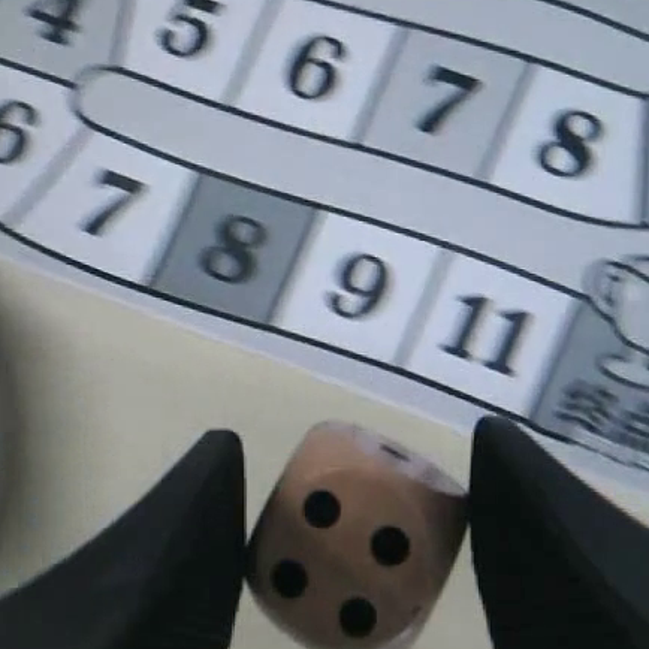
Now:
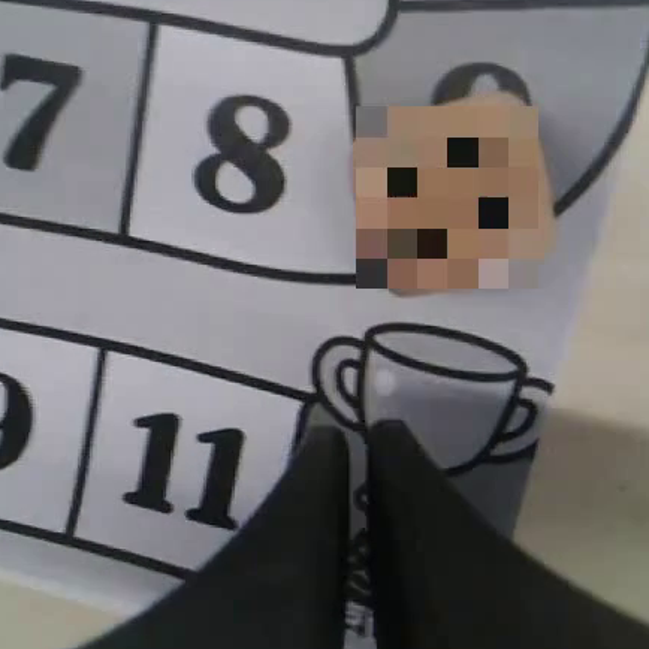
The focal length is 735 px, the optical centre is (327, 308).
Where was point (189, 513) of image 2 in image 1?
[483, 362]
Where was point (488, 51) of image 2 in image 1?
out of view
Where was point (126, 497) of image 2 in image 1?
[439, 345]
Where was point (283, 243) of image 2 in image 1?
[585, 200]
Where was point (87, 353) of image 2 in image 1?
[440, 250]
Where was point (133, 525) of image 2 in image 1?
[441, 365]
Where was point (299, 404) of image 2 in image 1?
[574, 300]
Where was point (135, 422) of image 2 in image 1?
[456, 298]
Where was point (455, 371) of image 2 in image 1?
out of view
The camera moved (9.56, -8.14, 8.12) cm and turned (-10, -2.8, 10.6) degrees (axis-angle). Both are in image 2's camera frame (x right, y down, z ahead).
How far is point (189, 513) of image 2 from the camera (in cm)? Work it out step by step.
Match in image 1: (483, 362)
Lens distortion: small
Without the rotation = (483, 362) rotated by (10, 2.8, -10.6) degrees = (517, 200)
Parallax in x = 517 - 189 = 328 px
Pixels from centre = 517 - 327 = 190 px
Depth = (focal length × move right - pixels from centre × move ahead) / parallax = (735 × 9.56 - 190 × 8.12) / 328 = (7026.6 - 1542.8) / 328 = 5483.8 / 328 = 16.7 cm
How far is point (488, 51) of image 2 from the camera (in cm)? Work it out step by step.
Match in image 1: out of view, so can't triangulate
Estimated depth ≈ 14.0 cm
